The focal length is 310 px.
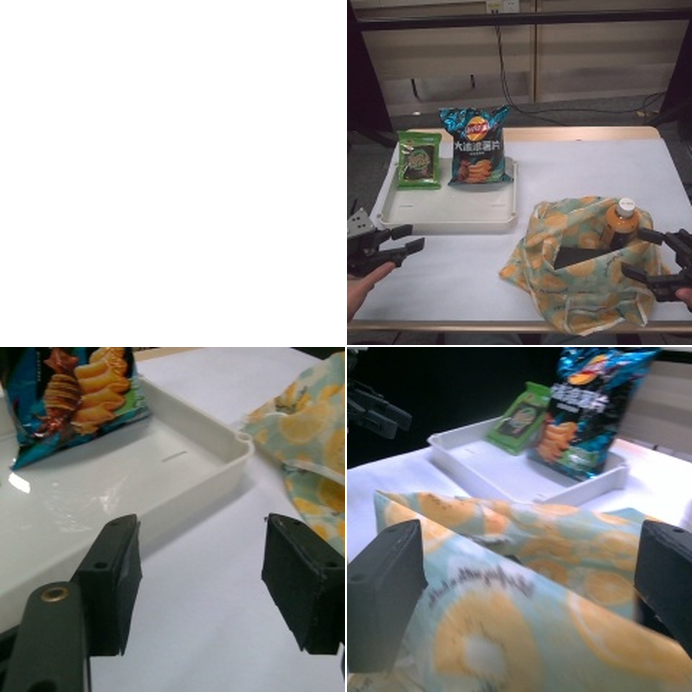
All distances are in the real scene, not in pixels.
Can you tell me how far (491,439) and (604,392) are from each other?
27.5cm

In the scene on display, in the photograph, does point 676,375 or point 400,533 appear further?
point 676,375

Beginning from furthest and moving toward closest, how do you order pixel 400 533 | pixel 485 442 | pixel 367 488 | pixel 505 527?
1. pixel 485 442
2. pixel 367 488
3. pixel 505 527
4. pixel 400 533

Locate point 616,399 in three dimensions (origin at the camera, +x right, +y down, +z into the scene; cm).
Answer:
(13.1, -16.2, 42.9)

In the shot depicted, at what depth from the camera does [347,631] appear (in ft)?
0.200

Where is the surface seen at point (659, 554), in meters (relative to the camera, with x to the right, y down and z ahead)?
(0.037, 0.009, 0.086)

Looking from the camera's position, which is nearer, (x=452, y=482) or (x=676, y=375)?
(x=452, y=482)

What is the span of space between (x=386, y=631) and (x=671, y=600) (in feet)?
0.228

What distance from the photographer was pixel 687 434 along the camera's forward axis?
153.5 centimetres

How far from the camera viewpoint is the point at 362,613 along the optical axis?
6.1cm

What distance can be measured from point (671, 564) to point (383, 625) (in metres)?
0.070

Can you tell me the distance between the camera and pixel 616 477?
45.7 cm

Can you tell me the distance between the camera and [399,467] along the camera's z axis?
1.855ft

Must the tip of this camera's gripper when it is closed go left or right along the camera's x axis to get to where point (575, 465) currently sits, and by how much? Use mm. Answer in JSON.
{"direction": "right", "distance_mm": 78}

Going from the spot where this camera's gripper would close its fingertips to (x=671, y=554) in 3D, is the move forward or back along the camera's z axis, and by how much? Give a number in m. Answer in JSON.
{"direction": "back", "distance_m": 0.031}

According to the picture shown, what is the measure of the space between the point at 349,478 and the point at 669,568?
574mm

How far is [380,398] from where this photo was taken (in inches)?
17.89

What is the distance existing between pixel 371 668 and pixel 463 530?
0.604 ft

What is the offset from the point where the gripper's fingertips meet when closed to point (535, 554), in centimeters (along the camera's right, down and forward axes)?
(1.1, 2.0, 14.1)

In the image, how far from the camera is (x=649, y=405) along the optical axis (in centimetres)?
161.4

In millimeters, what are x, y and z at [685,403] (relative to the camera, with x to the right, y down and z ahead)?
(767, -536, 1486)

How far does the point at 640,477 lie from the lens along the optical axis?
0.507 metres

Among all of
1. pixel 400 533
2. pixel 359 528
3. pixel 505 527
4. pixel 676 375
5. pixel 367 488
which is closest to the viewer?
pixel 400 533

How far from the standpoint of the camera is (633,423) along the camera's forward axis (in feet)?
5.642

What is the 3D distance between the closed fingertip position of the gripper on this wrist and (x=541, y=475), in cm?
41.2

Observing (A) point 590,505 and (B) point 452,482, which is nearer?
(A) point 590,505

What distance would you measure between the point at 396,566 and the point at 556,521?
188 millimetres
